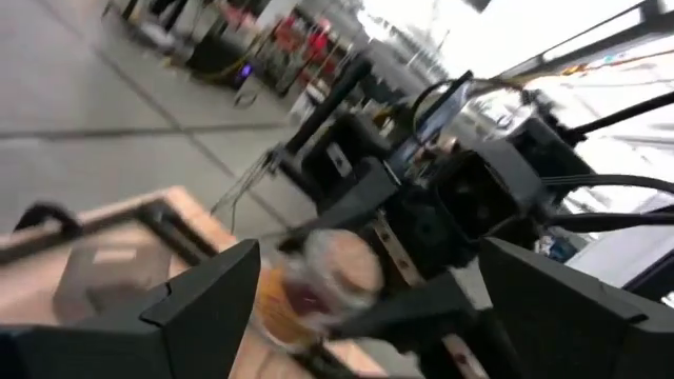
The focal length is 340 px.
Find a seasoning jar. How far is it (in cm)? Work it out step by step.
Pixel: (317, 288)
Edge pixels: (291, 258), (337, 323)
Size in pixels = sqrt((337 - 291)^2 + (323 - 258)^2) = 80 px
True size: about 3.4 cm
Distance from the camera = focal length * true size / size in pixels = 340 * 3.4 / 80 = 14.4 cm
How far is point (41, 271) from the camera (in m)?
0.47
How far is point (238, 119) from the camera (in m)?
4.26
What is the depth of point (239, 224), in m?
2.51
